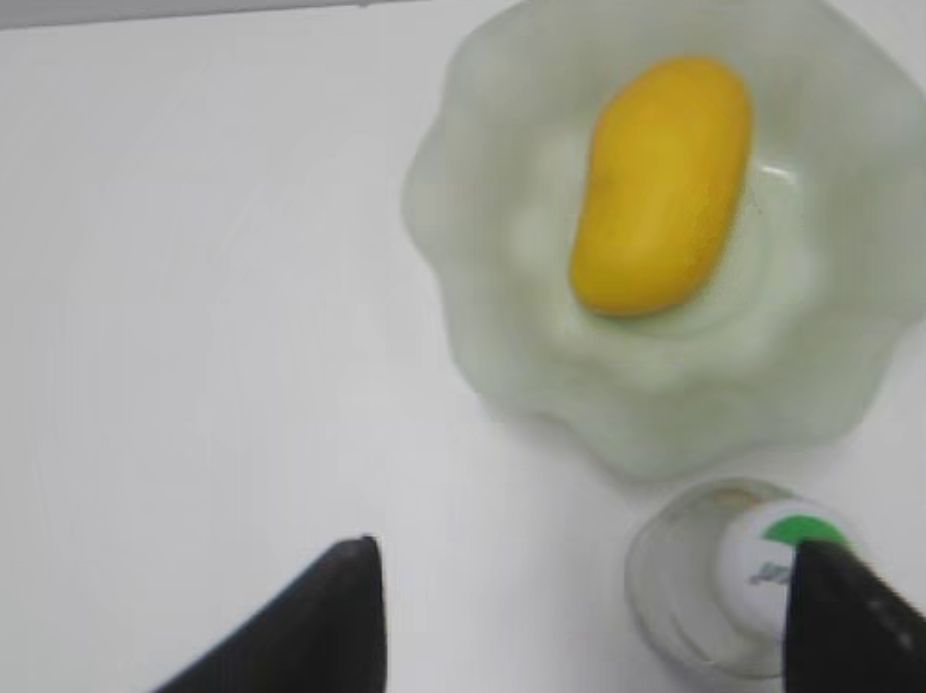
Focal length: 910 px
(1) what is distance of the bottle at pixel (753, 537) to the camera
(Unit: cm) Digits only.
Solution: 20.3
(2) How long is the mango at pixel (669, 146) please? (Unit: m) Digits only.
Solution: 0.105
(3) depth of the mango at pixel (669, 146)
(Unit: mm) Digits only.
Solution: 349
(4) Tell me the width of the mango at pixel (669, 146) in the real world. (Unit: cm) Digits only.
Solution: 5.9
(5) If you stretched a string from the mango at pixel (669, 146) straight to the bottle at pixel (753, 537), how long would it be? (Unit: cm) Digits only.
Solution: 18.9
